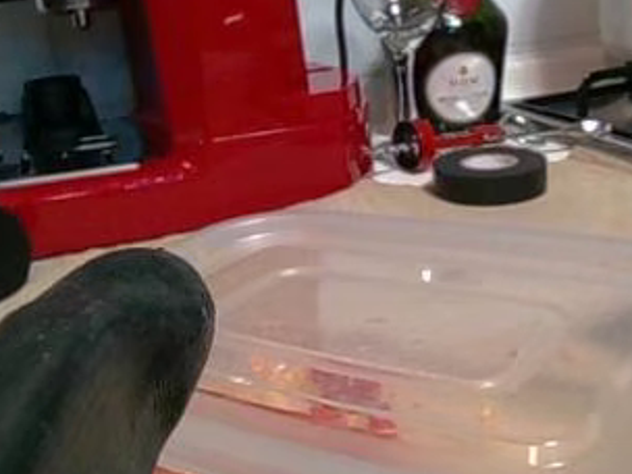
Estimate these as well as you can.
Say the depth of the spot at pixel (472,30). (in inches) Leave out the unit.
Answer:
25.8
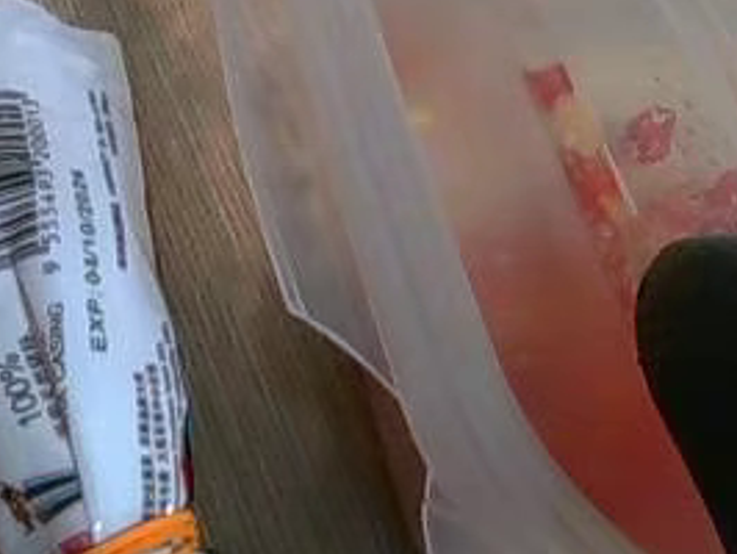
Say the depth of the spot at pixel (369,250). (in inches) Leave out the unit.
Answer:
4.8
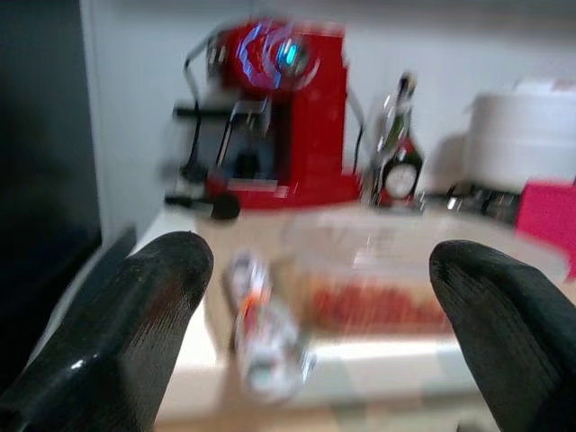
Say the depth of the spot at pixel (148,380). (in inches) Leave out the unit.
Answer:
2.7
